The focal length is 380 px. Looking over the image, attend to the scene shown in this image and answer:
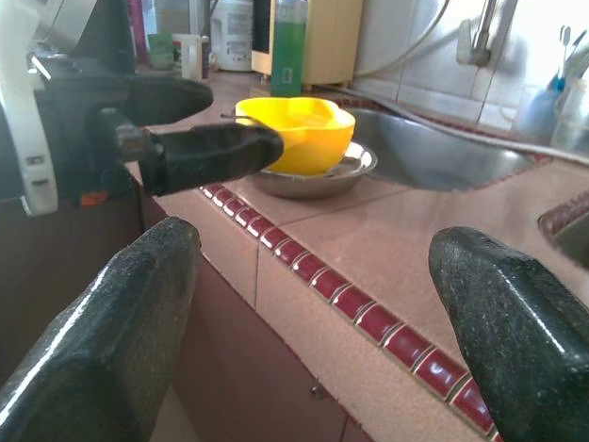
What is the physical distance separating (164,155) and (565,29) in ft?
1.879

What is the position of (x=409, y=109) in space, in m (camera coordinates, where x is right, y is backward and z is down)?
(0.222, -0.729, -0.215)

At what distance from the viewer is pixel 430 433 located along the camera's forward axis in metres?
0.175

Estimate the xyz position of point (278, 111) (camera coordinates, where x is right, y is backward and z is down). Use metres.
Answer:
(-0.016, -0.379, -0.110)

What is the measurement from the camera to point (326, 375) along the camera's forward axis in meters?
0.236

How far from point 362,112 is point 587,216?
459 millimetres

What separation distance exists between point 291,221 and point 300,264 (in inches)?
2.17

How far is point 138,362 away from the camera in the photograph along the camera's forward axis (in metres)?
0.061

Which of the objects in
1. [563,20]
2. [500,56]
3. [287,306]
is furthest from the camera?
[500,56]

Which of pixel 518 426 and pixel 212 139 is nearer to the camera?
pixel 518 426

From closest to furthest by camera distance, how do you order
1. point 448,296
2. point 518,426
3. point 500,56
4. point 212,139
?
point 518,426
point 448,296
point 212,139
point 500,56

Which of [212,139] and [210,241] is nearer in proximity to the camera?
[212,139]

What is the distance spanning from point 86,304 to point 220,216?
256mm

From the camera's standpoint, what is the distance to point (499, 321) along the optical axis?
0.230 feet

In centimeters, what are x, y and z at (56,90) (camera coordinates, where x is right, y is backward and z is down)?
(-9.2, -14.5, -5.1)

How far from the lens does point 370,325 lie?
0.658 feet

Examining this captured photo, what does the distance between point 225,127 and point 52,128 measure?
0.228 feet

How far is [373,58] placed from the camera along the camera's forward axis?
2.714ft

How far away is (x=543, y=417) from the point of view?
6.1cm

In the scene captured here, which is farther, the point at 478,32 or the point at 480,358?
the point at 478,32

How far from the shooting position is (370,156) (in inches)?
13.70

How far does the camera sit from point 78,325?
57 mm

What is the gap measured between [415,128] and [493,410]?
2.201 ft
